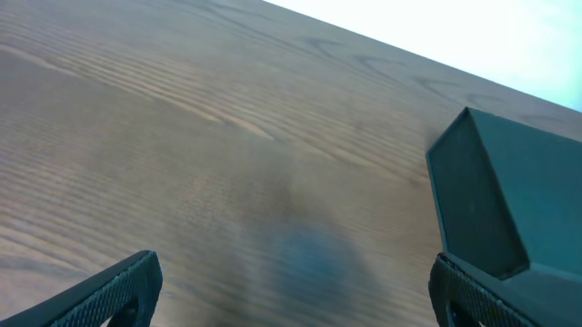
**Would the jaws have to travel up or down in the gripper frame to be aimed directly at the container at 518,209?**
down

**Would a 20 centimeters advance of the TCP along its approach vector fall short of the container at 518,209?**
no

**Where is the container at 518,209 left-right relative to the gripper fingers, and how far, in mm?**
right 180 millimeters

